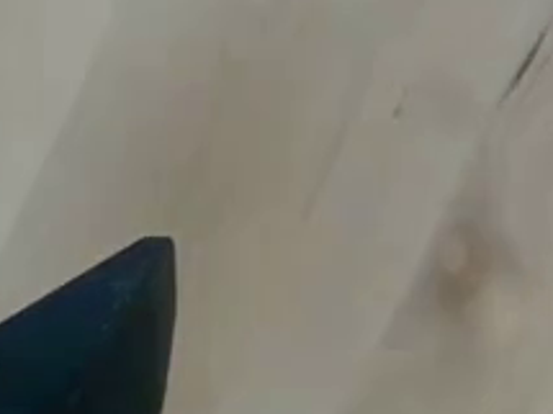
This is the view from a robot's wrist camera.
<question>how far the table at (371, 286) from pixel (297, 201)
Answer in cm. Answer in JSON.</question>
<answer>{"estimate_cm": 4.3}</answer>
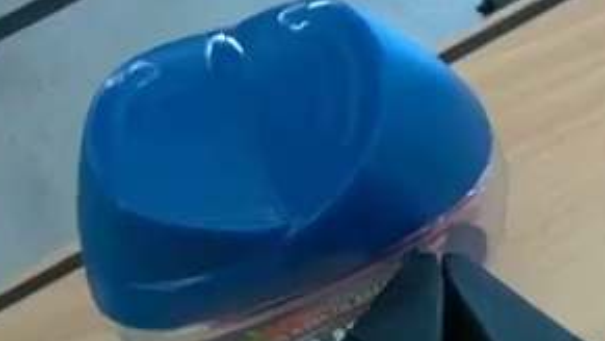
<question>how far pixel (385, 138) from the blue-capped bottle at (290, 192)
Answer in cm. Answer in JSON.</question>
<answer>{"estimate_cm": 1.7}</answer>
